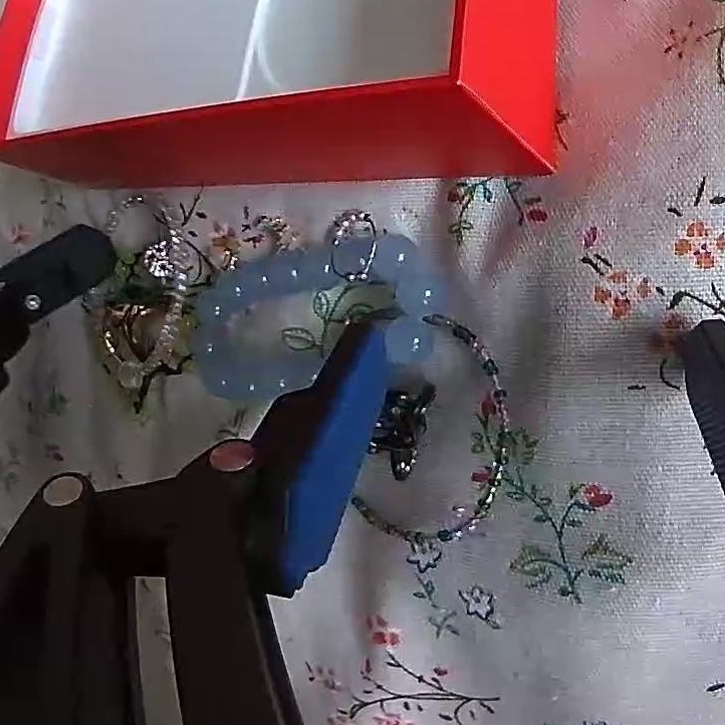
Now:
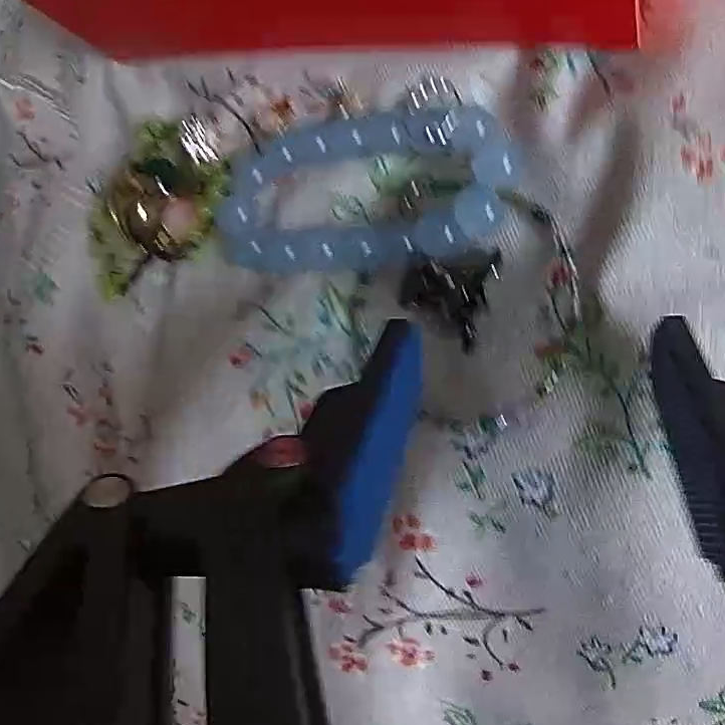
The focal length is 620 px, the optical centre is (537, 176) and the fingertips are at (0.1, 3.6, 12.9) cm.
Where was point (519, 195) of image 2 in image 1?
[446, 329]
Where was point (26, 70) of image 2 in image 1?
[14, 200]
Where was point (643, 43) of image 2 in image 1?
[556, 166]
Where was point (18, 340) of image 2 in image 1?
[42, 449]
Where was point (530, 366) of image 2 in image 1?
[468, 489]
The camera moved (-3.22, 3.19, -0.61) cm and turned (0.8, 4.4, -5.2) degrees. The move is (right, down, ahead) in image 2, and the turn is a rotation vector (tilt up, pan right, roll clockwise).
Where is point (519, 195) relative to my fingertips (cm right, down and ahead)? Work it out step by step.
Same point in image 1: (446, 329)
Lens distortion: small
Corrected for the turn = (446, 329) rotated by (-0.8, -4.4, 5.2) degrees = (382, 329)
Shift in x = 382 − 519 = -137 px
Pixels from centre = 382 − 537 = -155 px
Depth = (focal length × move right − pixels from centre × move ahead) ÷ shift = (620 × (-3.22) − (-155) × (-0.61)) ÷ (-137) = (-1996.4 − 94.55) ÷ (-137) = -2090.95 ÷ (-137) = 15.3 cm
Right of the camera = (x − centre x) × depth ÷ focal length = (519 − 537) × 15.3 ÷ 620 = -0.4 cm
Down from the camera = (y − centre y) × depth ÷ focal length = (195 − 176) × 15.3 ÷ 620 = 0.5 cm
Offset = (right, down, depth) − fingertips = (-0.4, 0.5, 15.3) − (0.1, 3.6, 12.9) = (-0.5, -3.1, 2.4) cm
Between the fingers? no
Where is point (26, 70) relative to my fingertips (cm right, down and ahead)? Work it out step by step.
Same point in image 1: (14, 200)
Lens distortion: too large to triangulate
Depth by eye ≈ 18.9 cm
Right of the camera ≈ -21.2 cm
Down from the camera ≈ -4.4 cm
Offset = (right, down, depth) − fingertips = (-21.2, -4.4, 18.9) − (0.1, 3.6, 12.9) = (-21.3, -8.0, 6.0) cm
Between the fingers? no
